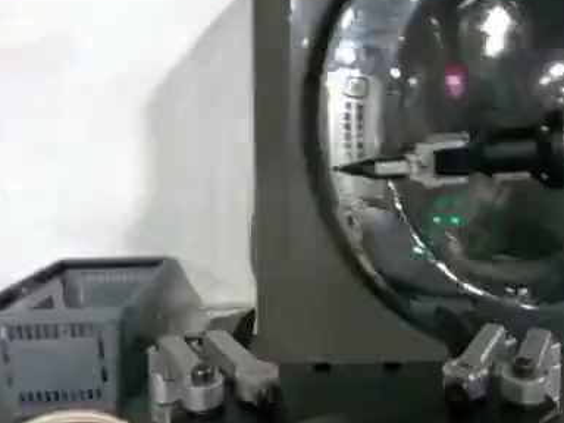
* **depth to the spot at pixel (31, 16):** 41.5 in
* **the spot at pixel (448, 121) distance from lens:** 21.6 in
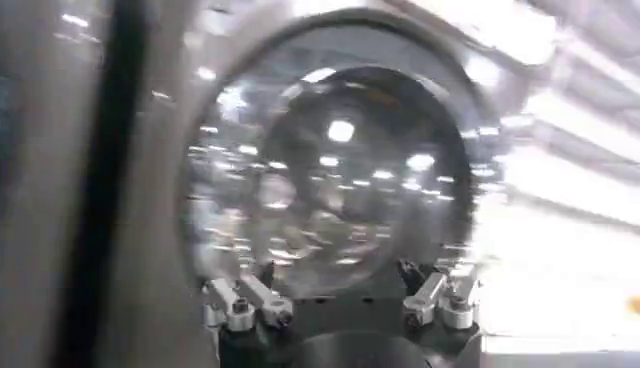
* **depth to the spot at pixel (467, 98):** 23.7 in
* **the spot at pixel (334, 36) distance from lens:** 19.7 in
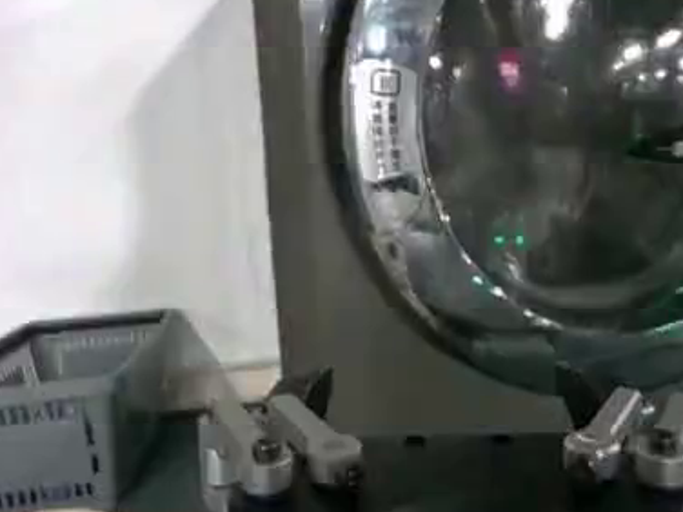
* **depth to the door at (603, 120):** 21.8 in
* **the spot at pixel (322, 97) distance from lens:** 20.8 in
